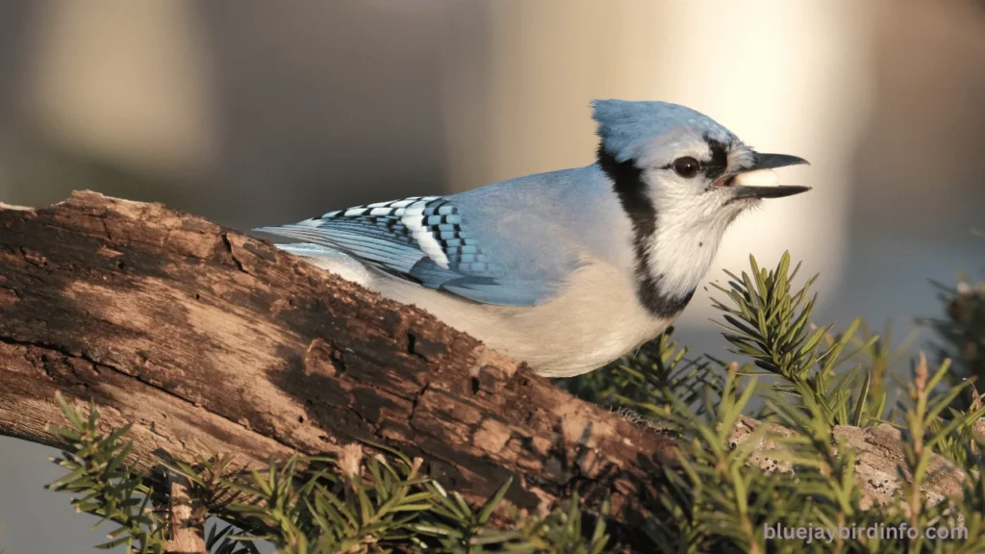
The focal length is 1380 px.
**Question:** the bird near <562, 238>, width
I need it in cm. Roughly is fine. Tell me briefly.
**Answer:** 9 centimetres or so.

